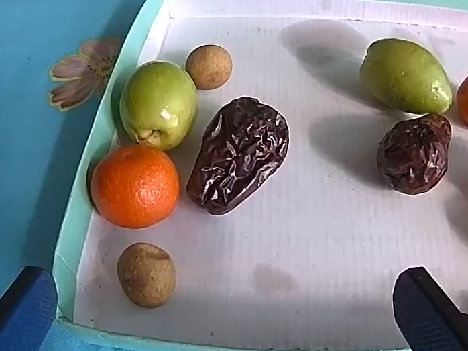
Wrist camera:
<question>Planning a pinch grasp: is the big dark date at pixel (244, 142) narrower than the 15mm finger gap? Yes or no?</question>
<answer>No.</answer>
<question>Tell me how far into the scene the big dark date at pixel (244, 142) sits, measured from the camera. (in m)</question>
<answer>The depth is 0.18m.</answer>
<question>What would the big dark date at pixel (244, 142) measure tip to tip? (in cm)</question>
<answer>About 5cm.</answer>
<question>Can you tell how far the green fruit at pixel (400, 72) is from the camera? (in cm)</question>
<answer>Depth: 20cm.</answer>
